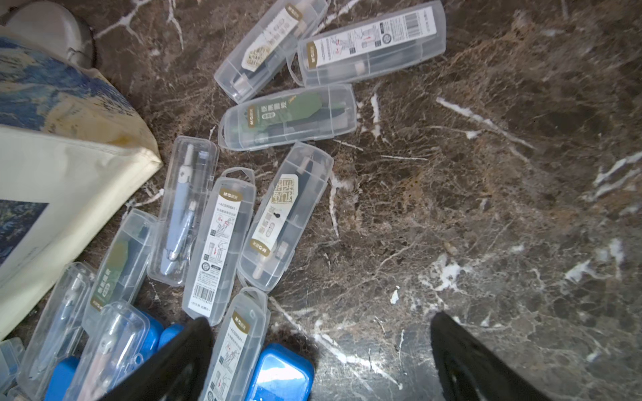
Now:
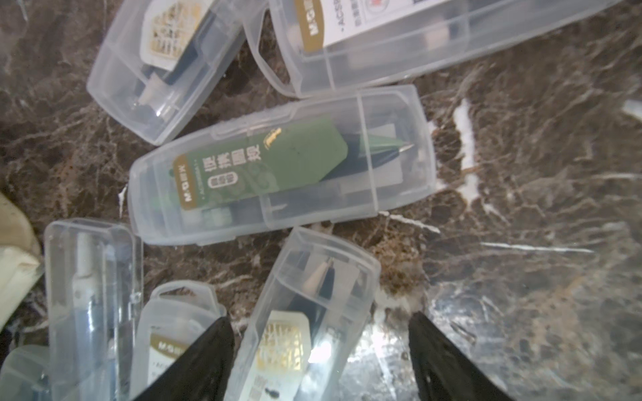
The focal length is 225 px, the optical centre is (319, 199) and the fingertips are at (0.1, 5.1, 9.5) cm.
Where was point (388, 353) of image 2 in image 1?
[336, 211]
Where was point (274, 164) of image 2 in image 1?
[291, 109]
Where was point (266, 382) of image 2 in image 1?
[274, 209]
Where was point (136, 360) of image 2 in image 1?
[208, 205]
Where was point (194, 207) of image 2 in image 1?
[253, 127]
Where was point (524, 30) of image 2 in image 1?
[392, 66]
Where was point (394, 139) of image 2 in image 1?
[341, 103]
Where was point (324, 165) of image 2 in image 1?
[312, 111]
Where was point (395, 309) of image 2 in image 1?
[341, 188]
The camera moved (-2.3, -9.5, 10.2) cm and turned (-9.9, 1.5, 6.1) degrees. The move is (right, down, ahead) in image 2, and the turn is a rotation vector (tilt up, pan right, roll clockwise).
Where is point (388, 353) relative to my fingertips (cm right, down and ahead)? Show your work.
Same point in image 1: (336, 211)
Lens distortion: small
With the camera's turn undone = (336, 211) rotated by (9.9, -1.5, -6.1) degrees = (329, 170)
Disparity in y = 170 − 353 = -183 px
Pixels from centre = 170 − 199 = -29 px
Depth = (focal length × move down − pixels from centre × move ahead) ÷ disparity = (225 × (-9.5) − (-29) × 10.2) ÷ (-183) = (-2137.5 − (-295.8)) ÷ (-183) = -1841.7 ÷ (-183) = 10.1 cm
Right of the camera ≈ 3.1 cm
Down from the camera ≈ 6.5 cm
From the fingertips = (right, down, depth) − fingertips = (3.1, 6.5, 10.1) − (0.1, 5.1, 9.5) = (3.0, 1.4, 0.6) cm
Would the fingertips close on that exact spot? maybe
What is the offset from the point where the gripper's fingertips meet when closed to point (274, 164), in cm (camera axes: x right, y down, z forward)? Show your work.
Same point in image 1: (291, 109)
Lens distortion: small, but non-square pixels can throw off triangulation
Depth ≈ 8.7 cm
Right of the camera = (x − centre x) × depth ÷ focal length = (274 − 319) × 8.7 ÷ 225 = -1.7 cm
Down from the camera = (y − centre y) × depth ÷ focal length = (164 − 199) × 8.7 ÷ 225 = -1.4 cm
From the fingertips = (right, down, depth) − fingertips = (-1.7, -1.4, 8.7) − (0.1, 5.1, 9.5) = (-1.8, -6.5, -0.8) cm
Would the fingertips close on that exact spot? no
